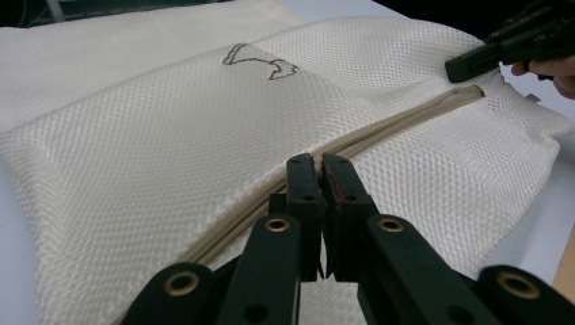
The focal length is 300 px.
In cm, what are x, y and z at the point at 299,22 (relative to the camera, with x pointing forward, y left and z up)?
(43.9, -1.7, 21.1)

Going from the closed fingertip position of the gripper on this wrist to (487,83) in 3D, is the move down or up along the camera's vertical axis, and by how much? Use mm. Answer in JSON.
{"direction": "up", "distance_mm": 81}

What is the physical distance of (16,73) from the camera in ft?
0.89

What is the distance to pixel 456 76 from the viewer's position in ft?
0.88

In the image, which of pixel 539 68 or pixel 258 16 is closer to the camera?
pixel 539 68

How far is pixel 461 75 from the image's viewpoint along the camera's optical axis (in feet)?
0.87

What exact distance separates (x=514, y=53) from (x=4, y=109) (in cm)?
44.4

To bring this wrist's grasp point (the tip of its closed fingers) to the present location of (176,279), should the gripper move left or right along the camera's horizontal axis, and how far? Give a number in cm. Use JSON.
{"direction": "left", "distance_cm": 3.2}

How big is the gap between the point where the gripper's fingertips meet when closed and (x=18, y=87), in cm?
30.1

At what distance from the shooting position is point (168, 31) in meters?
0.36

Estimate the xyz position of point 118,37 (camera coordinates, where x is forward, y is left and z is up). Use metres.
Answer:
(0.339, 0.196, 0.146)

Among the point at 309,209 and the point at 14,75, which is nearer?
the point at 309,209

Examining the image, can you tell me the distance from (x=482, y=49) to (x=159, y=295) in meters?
0.32

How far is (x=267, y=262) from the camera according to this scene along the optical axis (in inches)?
2.40

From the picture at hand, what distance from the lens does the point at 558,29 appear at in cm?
24.8

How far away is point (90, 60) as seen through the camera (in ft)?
1.00

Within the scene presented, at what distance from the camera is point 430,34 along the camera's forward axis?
27.5 centimetres

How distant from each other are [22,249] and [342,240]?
207mm

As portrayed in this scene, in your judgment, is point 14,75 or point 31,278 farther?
point 14,75

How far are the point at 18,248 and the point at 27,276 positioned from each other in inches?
0.87

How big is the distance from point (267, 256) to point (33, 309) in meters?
0.18

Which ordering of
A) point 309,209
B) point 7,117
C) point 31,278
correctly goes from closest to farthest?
point 309,209 < point 31,278 < point 7,117

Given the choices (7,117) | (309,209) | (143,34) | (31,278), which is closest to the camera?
(309,209)

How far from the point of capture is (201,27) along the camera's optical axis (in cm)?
38.3

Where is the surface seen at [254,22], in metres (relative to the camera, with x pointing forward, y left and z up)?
(0.416, 0.047, 0.199)

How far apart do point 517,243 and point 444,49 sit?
18.3 cm

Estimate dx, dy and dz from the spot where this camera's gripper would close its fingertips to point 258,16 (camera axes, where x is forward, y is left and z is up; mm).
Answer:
(317, 53, 222)
